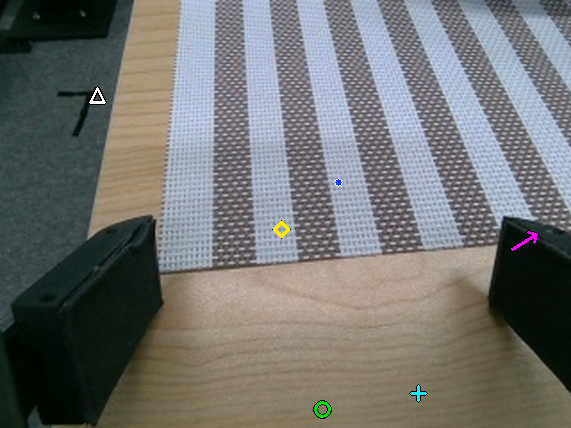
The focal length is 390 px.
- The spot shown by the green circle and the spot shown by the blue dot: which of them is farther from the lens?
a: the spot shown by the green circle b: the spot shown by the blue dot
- b
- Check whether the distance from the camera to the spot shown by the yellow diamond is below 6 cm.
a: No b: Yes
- a
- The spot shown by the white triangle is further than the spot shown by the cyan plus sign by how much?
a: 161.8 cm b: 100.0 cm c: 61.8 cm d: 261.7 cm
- b
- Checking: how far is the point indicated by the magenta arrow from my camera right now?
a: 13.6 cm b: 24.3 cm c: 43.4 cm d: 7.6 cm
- d
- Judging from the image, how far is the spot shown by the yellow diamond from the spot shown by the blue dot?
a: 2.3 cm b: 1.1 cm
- a
